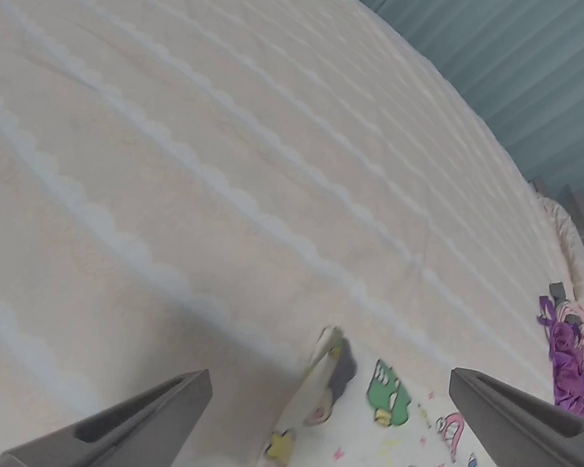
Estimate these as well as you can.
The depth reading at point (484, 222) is 42.0 cm.
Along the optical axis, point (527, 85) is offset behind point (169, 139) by 70.0 cm.
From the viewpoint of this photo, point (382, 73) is 47.9 cm away.
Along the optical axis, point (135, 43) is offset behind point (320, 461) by 9.1 cm.
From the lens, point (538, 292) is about 45.4 cm away.
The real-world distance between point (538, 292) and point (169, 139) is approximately 75.0 cm.
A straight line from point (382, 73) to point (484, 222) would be 36.3 cm long.
